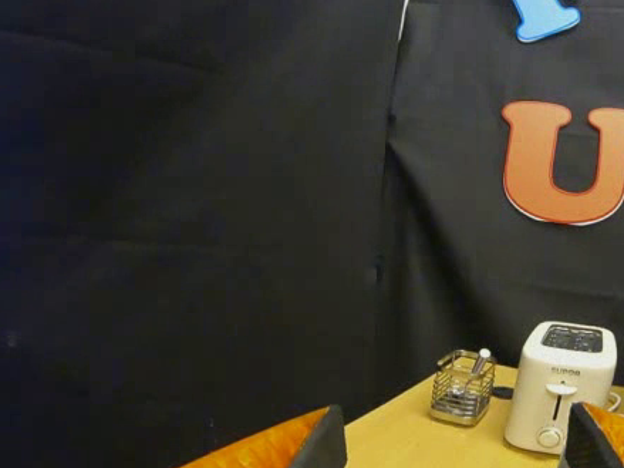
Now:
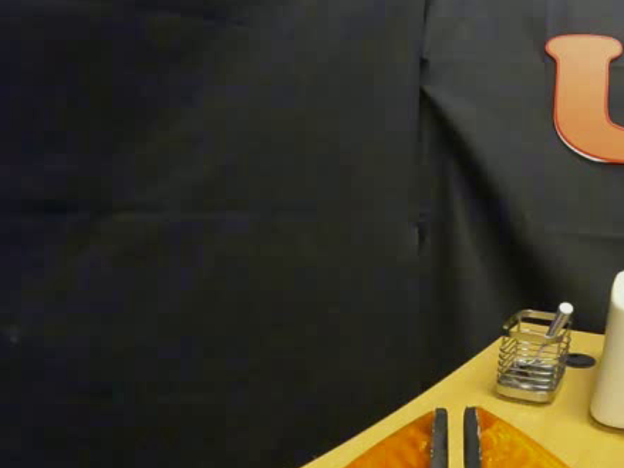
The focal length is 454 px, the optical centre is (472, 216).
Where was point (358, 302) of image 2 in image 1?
[317, 331]
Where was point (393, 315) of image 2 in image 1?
[347, 343]
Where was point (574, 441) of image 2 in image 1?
[486, 457]
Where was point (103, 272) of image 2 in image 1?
[98, 293]
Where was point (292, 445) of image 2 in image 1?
hidden
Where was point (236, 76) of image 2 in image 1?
[223, 126]
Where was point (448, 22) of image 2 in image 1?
[417, 79]
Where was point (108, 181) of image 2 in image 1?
[107, 214]
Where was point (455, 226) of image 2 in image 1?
[407, 268]
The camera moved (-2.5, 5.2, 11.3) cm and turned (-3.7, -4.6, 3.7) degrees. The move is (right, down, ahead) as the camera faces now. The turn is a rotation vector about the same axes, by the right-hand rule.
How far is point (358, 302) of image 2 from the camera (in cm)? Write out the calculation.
Match in image 1: (317, 331)
Lens distortion: too large to triangulate
Estimated depth ≈ 85.1 cm
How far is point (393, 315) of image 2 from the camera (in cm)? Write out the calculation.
Match in image 1: (347, 343)
Lens distortion: too large to triangulate
Estimated depth ≈ 92.0 cm
